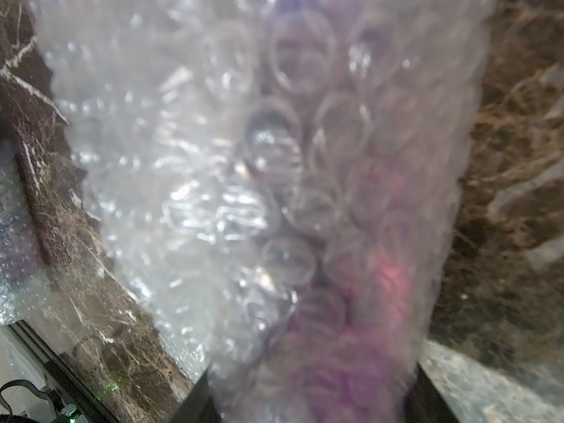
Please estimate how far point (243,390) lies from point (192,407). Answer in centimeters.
1.3 cm.
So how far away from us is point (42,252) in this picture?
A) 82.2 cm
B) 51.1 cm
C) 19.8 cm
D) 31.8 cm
D)
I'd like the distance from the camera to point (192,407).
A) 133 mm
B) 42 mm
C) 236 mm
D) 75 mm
D)
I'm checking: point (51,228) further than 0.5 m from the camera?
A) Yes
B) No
B)
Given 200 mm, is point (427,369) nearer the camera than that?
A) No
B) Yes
B)
